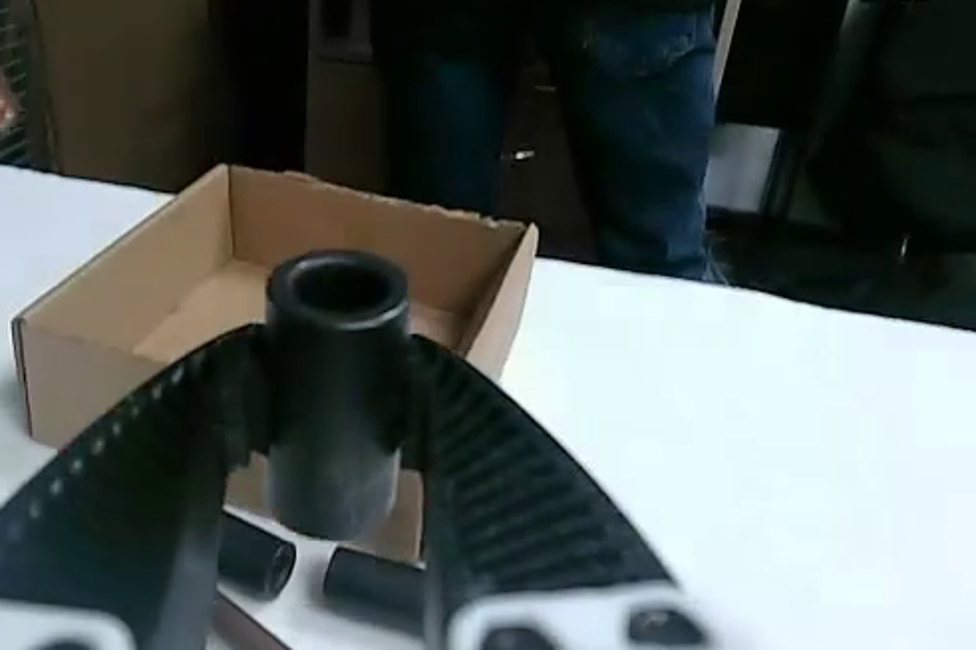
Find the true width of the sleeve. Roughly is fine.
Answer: 2 cm
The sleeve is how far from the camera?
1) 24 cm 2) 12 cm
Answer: 2)
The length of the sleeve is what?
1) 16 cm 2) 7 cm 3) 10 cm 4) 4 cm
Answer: 4)
